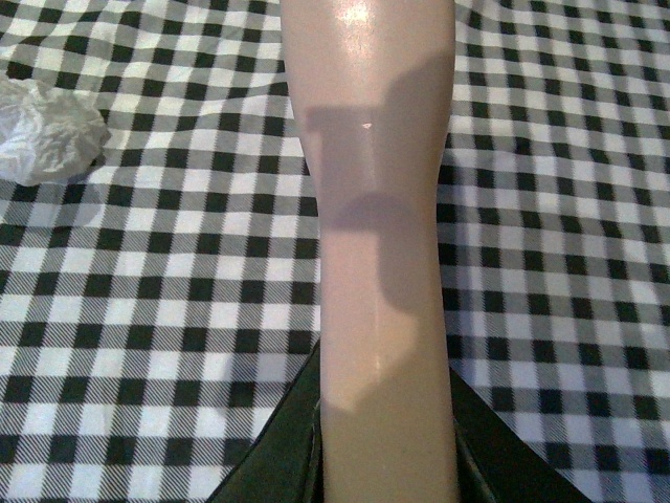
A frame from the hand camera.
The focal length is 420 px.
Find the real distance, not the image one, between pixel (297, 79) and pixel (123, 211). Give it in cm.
12.5
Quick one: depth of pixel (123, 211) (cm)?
18.3
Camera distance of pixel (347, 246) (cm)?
7.7
